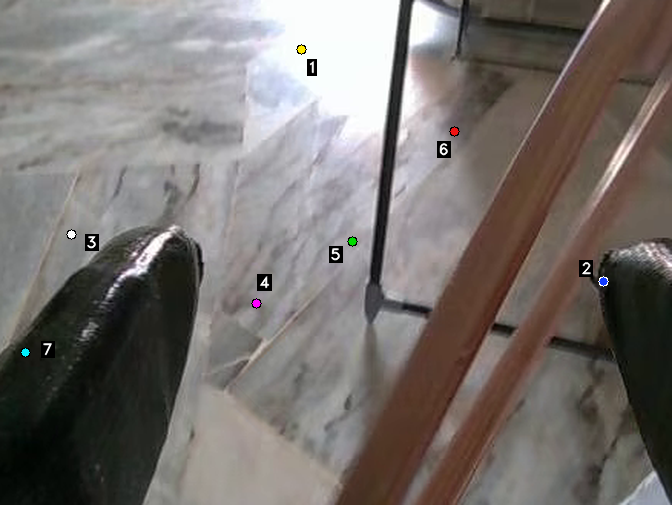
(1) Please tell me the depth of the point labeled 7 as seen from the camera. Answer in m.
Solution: approximately 0.064 m
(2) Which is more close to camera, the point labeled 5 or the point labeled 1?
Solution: the point labeled 5
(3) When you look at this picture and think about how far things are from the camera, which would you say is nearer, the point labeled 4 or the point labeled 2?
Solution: the point labeled 2
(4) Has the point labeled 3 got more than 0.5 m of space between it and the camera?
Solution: yes
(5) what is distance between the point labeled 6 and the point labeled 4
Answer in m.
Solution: approximately 0.499 m
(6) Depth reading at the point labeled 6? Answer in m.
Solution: approximately 1.160 m
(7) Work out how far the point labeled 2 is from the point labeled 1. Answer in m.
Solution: approximately 1.324 m
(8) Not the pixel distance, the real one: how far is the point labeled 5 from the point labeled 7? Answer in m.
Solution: approximately 0.954 m
